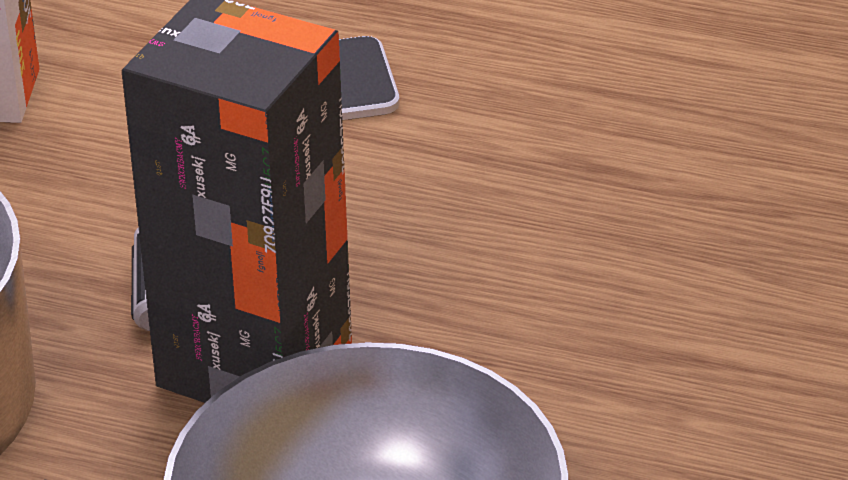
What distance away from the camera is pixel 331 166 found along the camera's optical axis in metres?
1.27

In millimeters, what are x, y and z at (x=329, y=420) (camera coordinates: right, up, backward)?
(-46, -88, -1286)

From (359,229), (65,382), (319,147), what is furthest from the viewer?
(359,229)

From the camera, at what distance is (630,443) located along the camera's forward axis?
4.283ft

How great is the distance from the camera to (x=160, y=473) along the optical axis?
129.4 centimetres

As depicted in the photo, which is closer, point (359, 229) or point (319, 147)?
point (319, 147)

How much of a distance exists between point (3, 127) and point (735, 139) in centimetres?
41.8

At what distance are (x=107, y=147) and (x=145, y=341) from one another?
169mm

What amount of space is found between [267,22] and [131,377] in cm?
21.7

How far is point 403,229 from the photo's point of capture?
1436 mm

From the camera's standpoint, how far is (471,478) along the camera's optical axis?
126.8 cm

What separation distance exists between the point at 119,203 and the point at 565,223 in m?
0.25

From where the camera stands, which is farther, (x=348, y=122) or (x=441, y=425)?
(x=348, y=122)

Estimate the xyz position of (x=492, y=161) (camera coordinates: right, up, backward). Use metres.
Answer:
(0.038, 0.044, -1.481)

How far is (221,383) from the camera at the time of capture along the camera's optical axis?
1316 millimetres

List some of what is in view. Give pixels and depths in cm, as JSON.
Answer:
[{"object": "box", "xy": [238, 192], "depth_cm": 122.7}]

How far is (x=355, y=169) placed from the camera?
4.846 ft

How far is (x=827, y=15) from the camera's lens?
1.58 metres
